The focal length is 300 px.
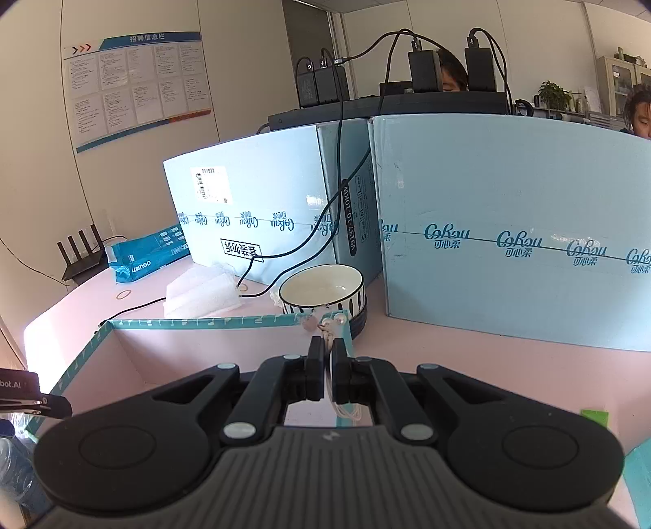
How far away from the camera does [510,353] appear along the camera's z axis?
324mm

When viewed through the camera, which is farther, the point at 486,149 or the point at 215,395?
the point at 486,149

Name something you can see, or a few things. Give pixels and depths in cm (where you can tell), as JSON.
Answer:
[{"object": "striped bowl", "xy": [322, 292], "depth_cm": 42.9}, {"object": "pale beaded cord", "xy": [327, 325]}]

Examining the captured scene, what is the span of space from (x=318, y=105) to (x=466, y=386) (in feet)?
1.62

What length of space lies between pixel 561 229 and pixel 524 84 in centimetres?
373.8

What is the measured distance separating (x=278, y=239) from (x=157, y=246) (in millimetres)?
485

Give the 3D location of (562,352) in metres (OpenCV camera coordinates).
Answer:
(0.307, 0.107, 0.298)

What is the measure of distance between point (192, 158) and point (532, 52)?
3.94 m

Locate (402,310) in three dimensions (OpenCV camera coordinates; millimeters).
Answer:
(104, 56, 416)

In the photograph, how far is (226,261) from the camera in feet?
2.08

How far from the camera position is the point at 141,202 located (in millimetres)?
1733

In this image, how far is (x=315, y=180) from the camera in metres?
0.38

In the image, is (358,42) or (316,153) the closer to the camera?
(316,153)

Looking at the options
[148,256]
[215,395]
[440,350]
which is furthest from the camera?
[148,256]

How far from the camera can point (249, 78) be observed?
2.29m

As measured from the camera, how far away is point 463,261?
33.3 centimetres

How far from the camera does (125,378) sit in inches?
12.83

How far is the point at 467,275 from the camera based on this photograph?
0.34 meters
